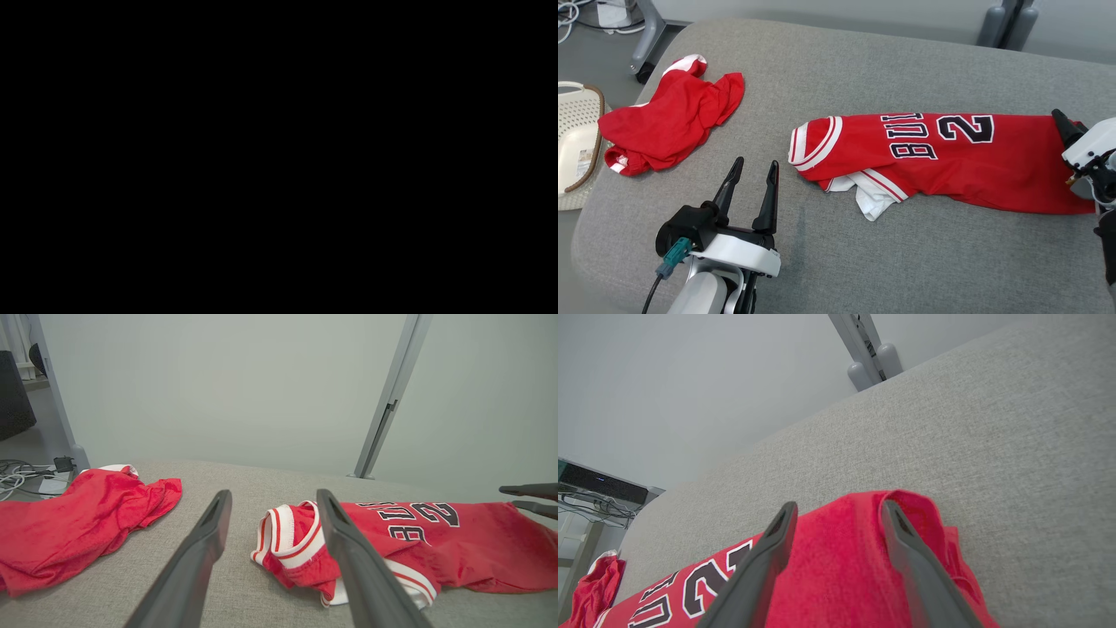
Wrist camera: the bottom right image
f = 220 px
Query: Is the point at column 947, row 491 more remote from the camera than the point at column 832, row 358? Answer in JSON.
Result: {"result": false}
Query: Say which is more distant from the camera: the point at column 954, row 561 or the point at column 724, row 432. Answer in JSON.
Result: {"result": "point at column 724, row 432"}
Query: what is distance of the point at column 1009, row 536 to the camera
Report lengths in millimeters. No need to be exact. Answer in JSON.
Result: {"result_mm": 107}
Query: Please determine how far apart the point at column 832, row 358 and the point at column 724, row 432 are. Report lengths in millimeters. No need to be exact. Answer in JSON.
Result: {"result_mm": 384}
Query: The point at column 1069, row 565 is it farther from camera than the point at column 772, row 478? Answer in JSON.
Result: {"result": false}
Query: what's the real distance the point at column 772, row 478 to the point at column 947, row 491
Report lengths in millimeters. No need to be exact. Answer in JSON.
Result: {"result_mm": 181}
Query: The point at column 954, row 561 from the point at column 1009, row 536, distance? Report lengths in millimeters. No need to be exact. Answer in JSON.
Result: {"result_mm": 33}
